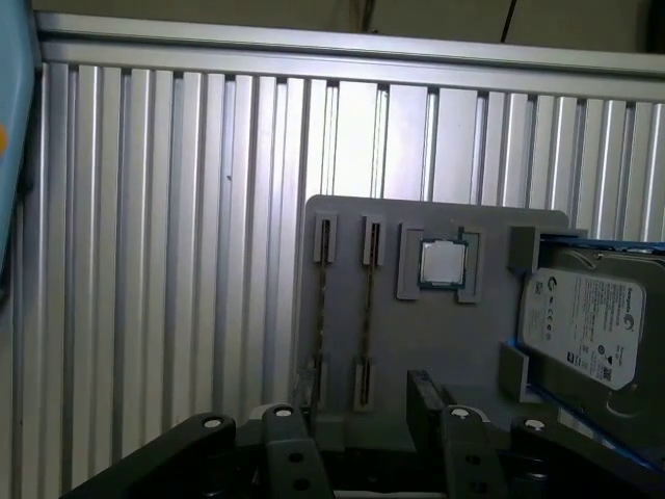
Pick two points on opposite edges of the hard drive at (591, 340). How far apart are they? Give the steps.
Actual size ≈ 10.3 cm
Edges: (591, 245), (591, 425)
Size in pixels = 425 - 245 = 180 px
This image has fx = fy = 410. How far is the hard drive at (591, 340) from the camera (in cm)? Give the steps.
Distance = focal length * actual size / size in pixels = 410 * 10.3 / 180 = 23.5 cm
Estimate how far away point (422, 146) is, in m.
0.320
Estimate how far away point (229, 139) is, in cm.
31.8
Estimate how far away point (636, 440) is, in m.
0.201
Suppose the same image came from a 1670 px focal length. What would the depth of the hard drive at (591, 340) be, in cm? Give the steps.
Distance = focal length * actual size / size in pixels = 1670 * 10.3 / 180 = 95.6 cm
